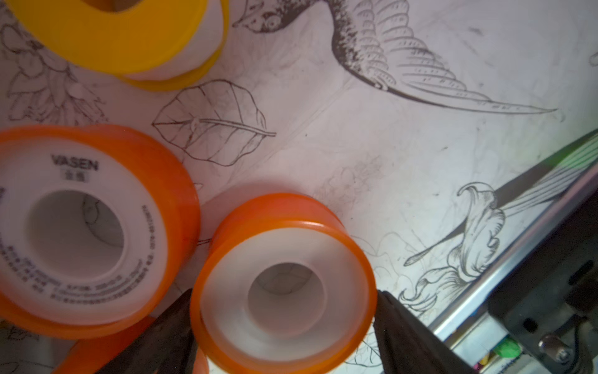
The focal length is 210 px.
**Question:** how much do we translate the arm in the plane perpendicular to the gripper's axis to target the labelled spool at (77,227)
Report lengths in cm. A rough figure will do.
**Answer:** 9 left, then 3 up

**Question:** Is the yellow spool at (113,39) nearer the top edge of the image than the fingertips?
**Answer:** yes

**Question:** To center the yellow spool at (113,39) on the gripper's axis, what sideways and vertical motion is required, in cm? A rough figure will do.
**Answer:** 5 left, then 10 up

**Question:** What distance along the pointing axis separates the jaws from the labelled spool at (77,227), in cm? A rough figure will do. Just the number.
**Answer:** 1

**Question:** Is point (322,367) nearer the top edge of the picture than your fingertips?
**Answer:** no

